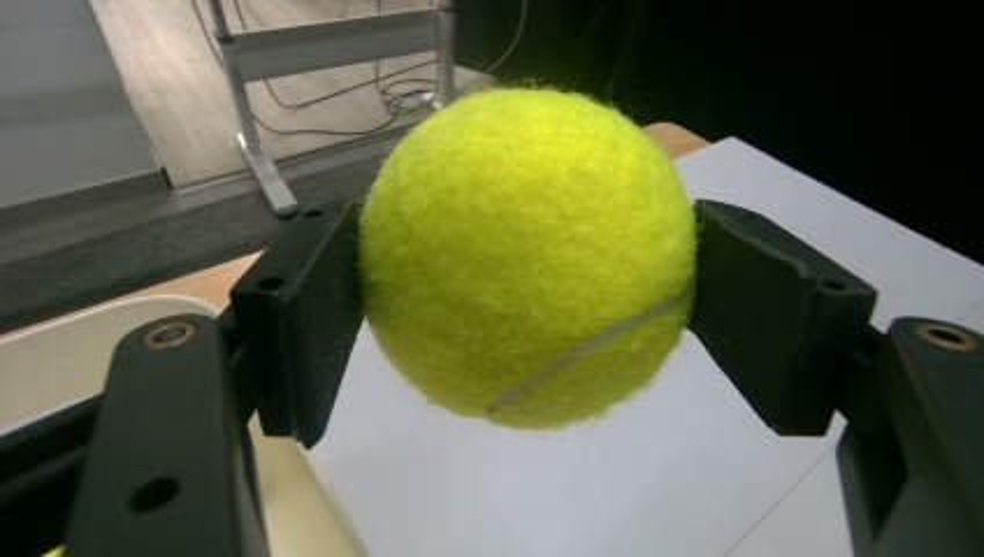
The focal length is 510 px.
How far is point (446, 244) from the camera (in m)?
0.091
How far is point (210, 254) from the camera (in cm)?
139.8
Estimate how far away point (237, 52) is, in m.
1.511
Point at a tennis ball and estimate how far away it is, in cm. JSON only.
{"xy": [527, 226], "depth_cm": 8.8}
